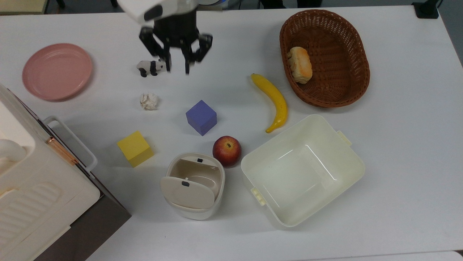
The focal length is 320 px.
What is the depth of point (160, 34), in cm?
59.0
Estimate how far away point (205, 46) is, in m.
0.606
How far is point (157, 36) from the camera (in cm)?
59.4
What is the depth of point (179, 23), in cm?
53.5
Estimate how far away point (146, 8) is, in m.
0.469
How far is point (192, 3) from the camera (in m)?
0.508
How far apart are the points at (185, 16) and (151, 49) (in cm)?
13.0
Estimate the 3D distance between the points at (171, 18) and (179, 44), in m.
0.077
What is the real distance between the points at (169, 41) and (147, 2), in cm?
12.2
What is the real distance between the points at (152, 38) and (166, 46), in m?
0.036
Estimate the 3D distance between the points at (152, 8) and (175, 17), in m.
0.054
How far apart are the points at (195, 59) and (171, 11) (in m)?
0.150
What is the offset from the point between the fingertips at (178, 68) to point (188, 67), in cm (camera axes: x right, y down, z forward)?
2.4, 0.2, -1.6
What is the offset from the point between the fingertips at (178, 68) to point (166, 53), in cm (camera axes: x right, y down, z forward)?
-1.4, -1.9, -5.4
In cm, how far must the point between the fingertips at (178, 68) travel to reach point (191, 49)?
6.1
